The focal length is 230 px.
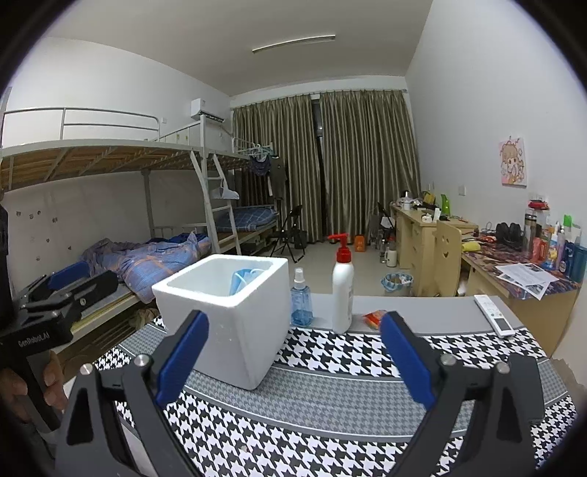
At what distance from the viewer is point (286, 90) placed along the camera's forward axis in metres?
3.271

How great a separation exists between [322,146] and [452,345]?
3.691 m

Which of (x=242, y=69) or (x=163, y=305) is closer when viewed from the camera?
(x=163, y=305)

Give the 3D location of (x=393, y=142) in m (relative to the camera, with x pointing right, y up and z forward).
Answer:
(1.589, 1.718, 3.065)

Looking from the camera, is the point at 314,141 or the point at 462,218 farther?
the point at 314,141

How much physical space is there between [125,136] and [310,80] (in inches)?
121.36

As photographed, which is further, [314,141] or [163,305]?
[314,141]

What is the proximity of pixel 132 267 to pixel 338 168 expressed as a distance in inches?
126.22

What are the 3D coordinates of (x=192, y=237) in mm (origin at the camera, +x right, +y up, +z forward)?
(-794, 98, 1636)

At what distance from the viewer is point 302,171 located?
3615mm

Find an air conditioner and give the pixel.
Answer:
(206, 110)

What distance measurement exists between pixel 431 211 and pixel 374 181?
1.496 meters

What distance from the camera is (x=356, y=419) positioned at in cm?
21.9

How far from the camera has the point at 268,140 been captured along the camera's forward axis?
3.610 meters

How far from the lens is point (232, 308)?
237 mm

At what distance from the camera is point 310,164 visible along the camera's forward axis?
354.9 centimetres

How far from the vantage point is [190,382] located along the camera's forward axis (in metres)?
0.288

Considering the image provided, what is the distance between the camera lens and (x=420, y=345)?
0.077 m
